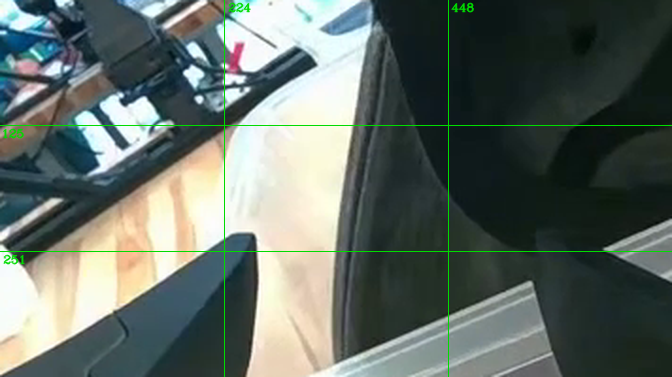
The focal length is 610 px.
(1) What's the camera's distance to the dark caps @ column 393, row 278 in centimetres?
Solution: 18.8
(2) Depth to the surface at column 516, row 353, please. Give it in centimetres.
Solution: 14.2
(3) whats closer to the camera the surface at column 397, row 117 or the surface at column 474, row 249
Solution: surface at column 397, row 117
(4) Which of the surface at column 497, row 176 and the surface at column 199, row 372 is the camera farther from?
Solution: surface at column 497, row 176
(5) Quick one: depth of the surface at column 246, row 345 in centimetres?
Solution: 9.8
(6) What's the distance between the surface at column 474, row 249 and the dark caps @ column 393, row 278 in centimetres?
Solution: 3.0
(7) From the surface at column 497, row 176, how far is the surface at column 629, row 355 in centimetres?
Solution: 12.1
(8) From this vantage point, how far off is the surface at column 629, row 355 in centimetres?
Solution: 7.7
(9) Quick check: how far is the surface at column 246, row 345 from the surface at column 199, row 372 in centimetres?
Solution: 2.1
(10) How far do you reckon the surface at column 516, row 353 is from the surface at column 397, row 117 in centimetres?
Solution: 6.9
